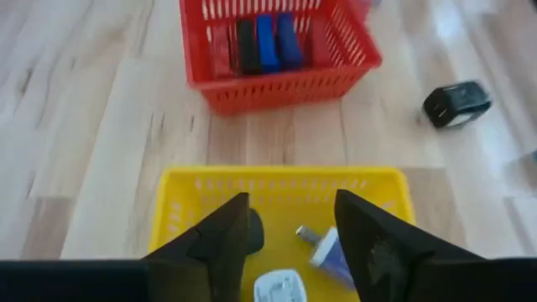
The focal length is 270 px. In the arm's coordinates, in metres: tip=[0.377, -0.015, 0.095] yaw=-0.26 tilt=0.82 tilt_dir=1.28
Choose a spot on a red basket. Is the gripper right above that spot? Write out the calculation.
Red basket: at (256, 92)
Going straight down, the gripper lands at: (280, 243)
Error right in the image ≈ -0.020 m
Error up in the image ≈ 0.112 m
Image right, in the arm's axes = (cos(yaw), sin(yaw)) = (cos(-0.26), sin(-0.26)) = (0.966, -0.257)
Image up, in the arm's axes = (-sin(yaw), cos(yaw)) = (0.257, 0.966)
Move = error right · image right + error up · image up = -0.020 · (0.966, -0.257) + 0.112 · (0.257, 0.966) = (0.009, 0.113) m
New position = tip + move = (0.377, -0.015) + (0.009, 0.113) = (0.386, 0.098) m
Distance to move = √(0.009² + 0.113²) = 0.113 m
Lined up (within 0.02 m)? 0.113 ≥ 0.02, so no
